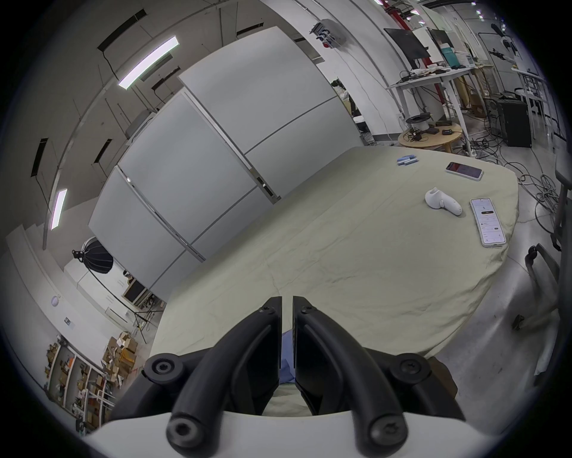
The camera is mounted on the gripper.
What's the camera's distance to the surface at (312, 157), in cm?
156.2 cm.
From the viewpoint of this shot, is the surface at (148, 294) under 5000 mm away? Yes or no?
yes
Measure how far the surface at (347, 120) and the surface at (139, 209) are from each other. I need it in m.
Roughly 2.378 m in a straight line.
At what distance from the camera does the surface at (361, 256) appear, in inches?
It's about 17.8 in away.
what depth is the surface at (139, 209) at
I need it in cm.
It's 131.2 cm away.
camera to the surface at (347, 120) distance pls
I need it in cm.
The surface at (347, 120) sits about 149.8 cm away.
